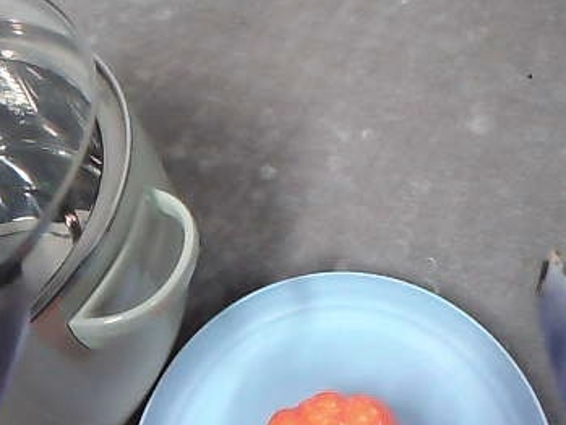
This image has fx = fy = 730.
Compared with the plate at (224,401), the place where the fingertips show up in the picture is higher.
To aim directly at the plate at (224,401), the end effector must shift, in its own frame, down.
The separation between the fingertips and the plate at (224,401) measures 0.28 m.
